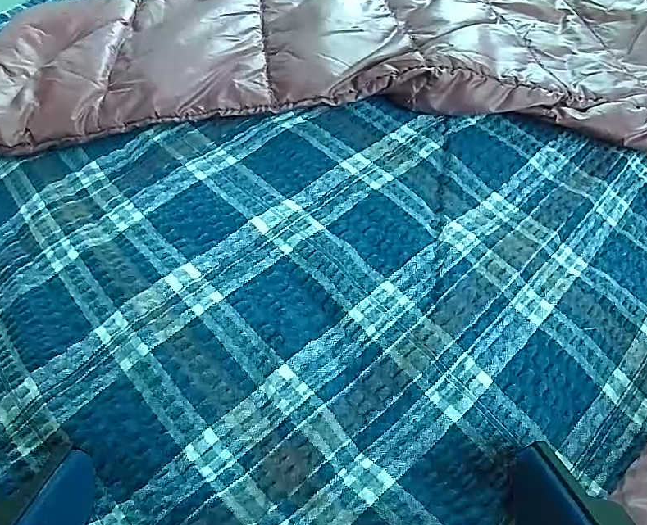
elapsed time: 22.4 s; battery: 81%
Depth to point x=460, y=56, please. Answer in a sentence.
The distance between the camera and point x=460, y=56 comes out to 0.170 metres.

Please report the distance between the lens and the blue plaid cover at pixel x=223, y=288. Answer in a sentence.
Relative to the camera, the blue plaid cover at pixel x=223, y=288 sits at a depth of 0.127 metres.

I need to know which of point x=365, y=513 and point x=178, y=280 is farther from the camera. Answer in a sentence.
Seen from the camera, of point x=365, y=513 and point x=178, y=280 the further one is point x=178, y=280.

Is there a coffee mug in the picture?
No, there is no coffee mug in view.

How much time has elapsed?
The elapsed time is 22.4 s.

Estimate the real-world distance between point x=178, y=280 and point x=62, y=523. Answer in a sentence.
The actual distance between point x=178, y=280 and point x=62, y=523 is close to 0.068 metres.

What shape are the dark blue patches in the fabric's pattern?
Roughly square or diamond-like

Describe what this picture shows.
A blue plaid fabric is spread out with a shiny pink quilted cover across the top, and two dark gripper tips show at the bottom corners.

